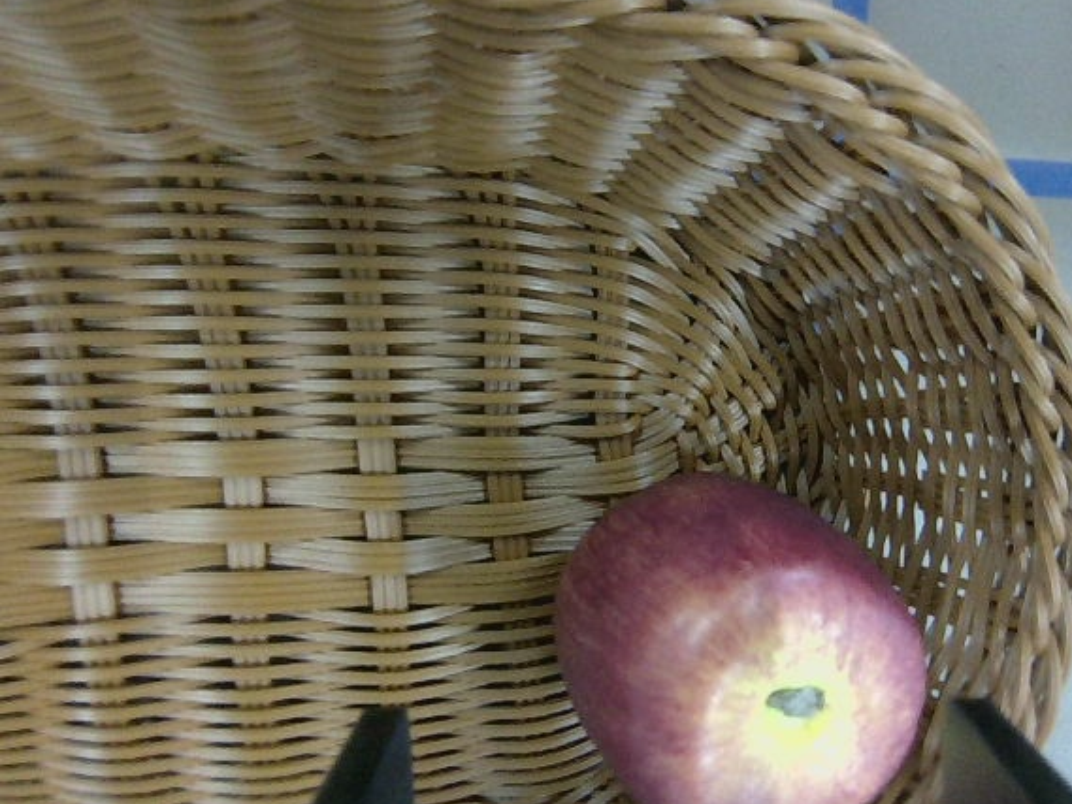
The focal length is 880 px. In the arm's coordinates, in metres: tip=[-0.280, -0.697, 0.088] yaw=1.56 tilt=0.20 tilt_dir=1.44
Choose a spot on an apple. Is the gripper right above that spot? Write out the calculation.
Apple: pixel (743, 656)
Where the gripper would land: (659, 700)
Gap right in the image: about 0.015 m
Gap up in the image: about 0.009 m
Image right, in the arm's axes = (cos(yaw), sin(yaw)) = (cos(1.56), sin(1.56)) = (0.011, 1.000)
Image up, in the arm's axes = (-sin(yaw), cos(yaw)) = (-1.000, 0.011)
Move = gap right * image right + gap up * image up = 0.015 * (0.011, 1.000) + 0.009 * (-1.000, 0.011) = (-0.009, 0.015) m
New position = tip + move = (-0.280, -0.697) + (-0.009, 0.015) = (-0.289, -0.682) m
Distance to move = sqrt((-0.009)^2 + 0.015^2) = 0.017 m
Lined up (within 0.02 m)? 0.017 < 0.02, so yes
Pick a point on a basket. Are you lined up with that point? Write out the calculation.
Basket: pixel (404, 257)
Where the gripper would land: (659, 700)
Gap right in the image: about -0.046 m
Gap up in the image: about 0.088 m
Image right, in the arm's axes = (cos(yaw), sin(yaw)) = (cos(1.56), sin(1.56)) = (0.011, 1.000)
Image up, in the arm's axes = (-sin(yaw), cos(yaw)) = (-1.000, 0.011)
Move = gap right * image right + gap up * image up = -0.046 * (0.011, 1.000) + 0.088 * (-1.000, 0.011) = (-0.089, -0.045) m
New position = tip + move = (-0.280, -0.697) + (-0.089, -0.045) = (-0.369, -0.742) m
Distance to move = sqrt((-0.089)^2 + (-0.045)^2) = 0.100 m
Lined up (within 0.02 m)? 0.100 >= 0.02, so no
